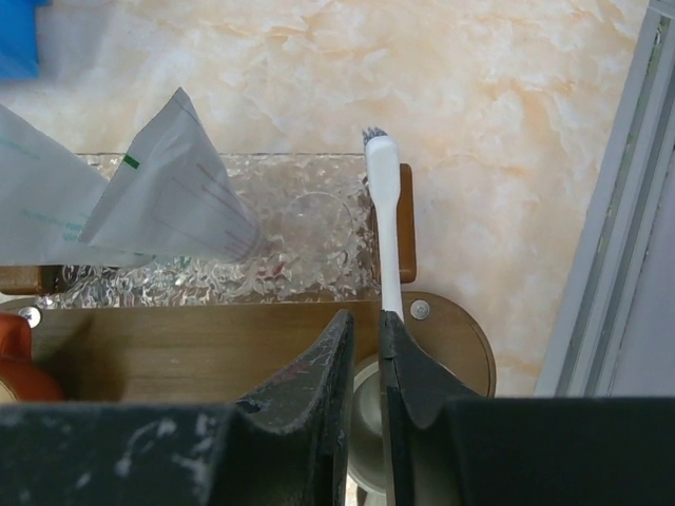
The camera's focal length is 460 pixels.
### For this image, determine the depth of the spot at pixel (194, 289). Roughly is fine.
Around 23 centimeters.

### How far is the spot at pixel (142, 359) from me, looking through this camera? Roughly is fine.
Around 26 centimeters.

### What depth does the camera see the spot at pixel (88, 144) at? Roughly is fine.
Around 30 centimeters.

